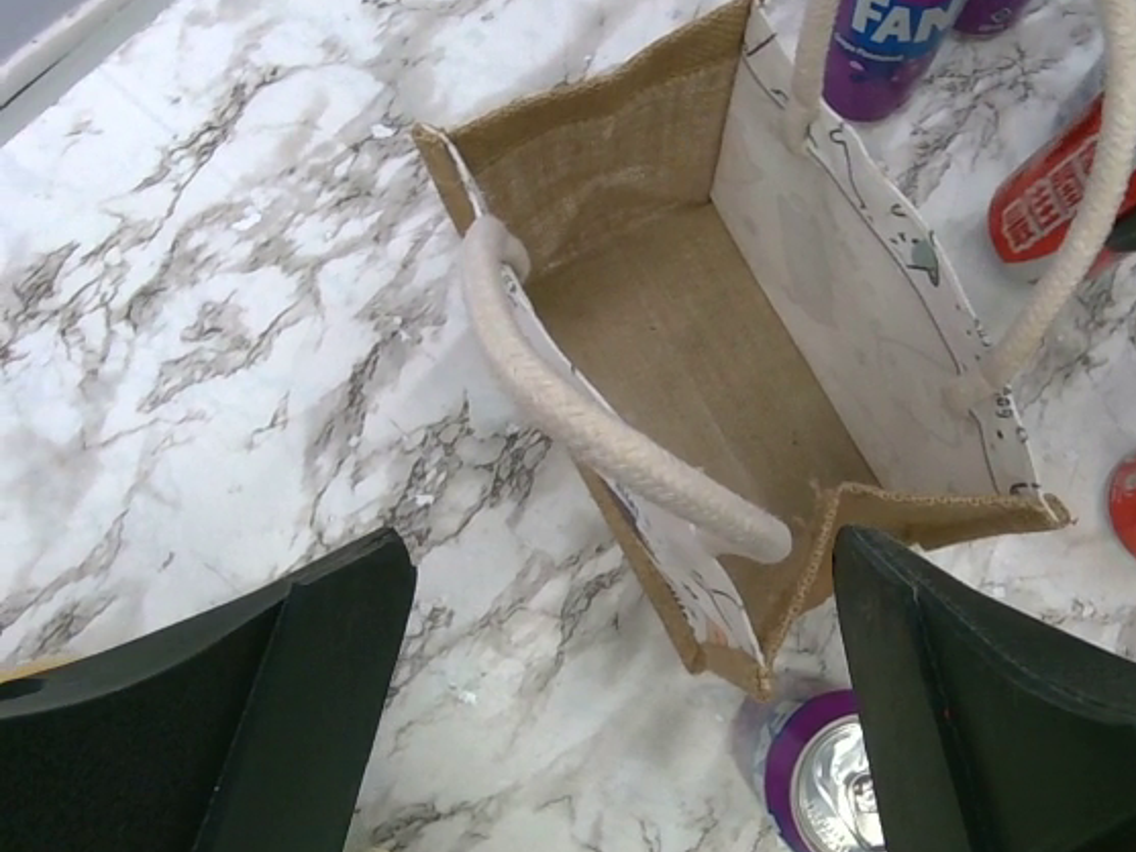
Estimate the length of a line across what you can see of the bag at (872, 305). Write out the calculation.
Actual span ≈ 20.5 cm
Edges: (734, 3), (978, 537)
Apparent span = sqrt((978 - 734)^2 + (537 - 3)^2) = 587 px
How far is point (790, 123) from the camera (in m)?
0.304
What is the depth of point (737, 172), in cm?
37.2
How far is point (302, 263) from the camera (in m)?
0.419
